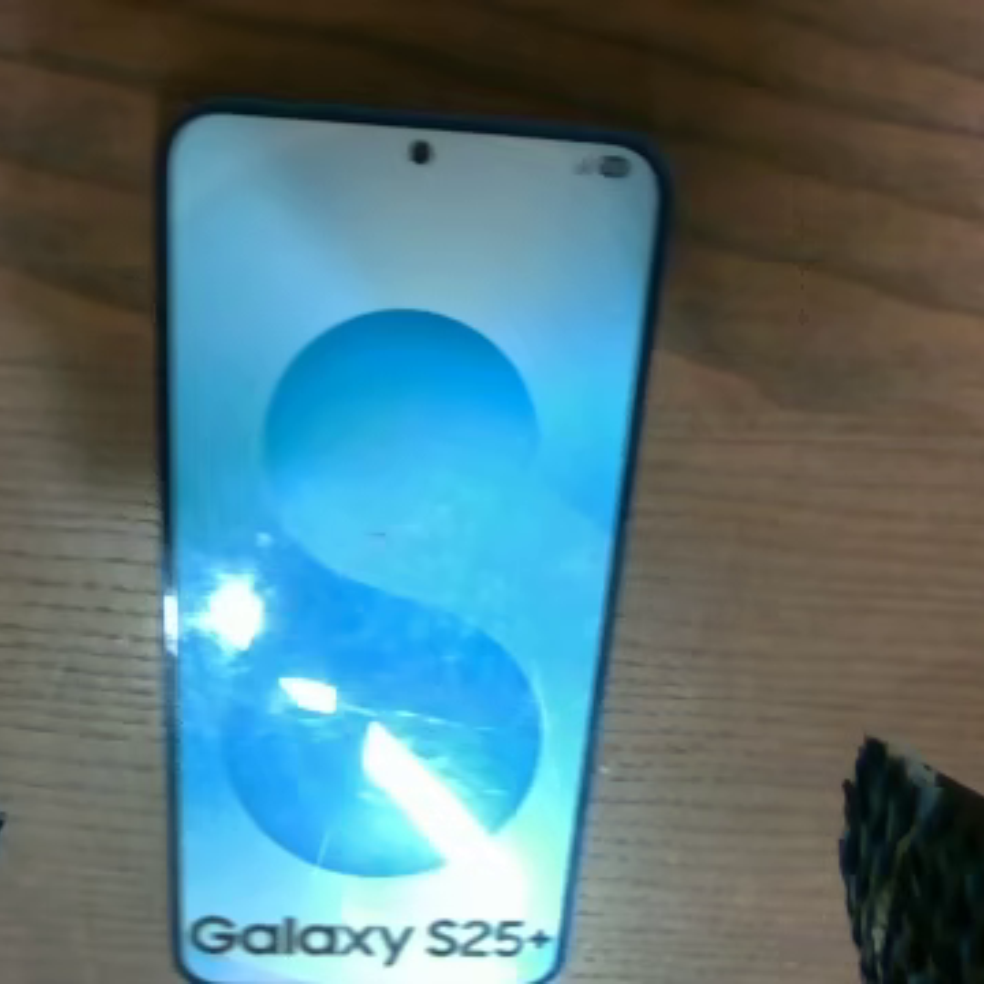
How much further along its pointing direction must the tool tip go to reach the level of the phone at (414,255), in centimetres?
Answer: Roughly 6.1 cm.
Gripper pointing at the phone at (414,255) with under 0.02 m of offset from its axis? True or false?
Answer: False
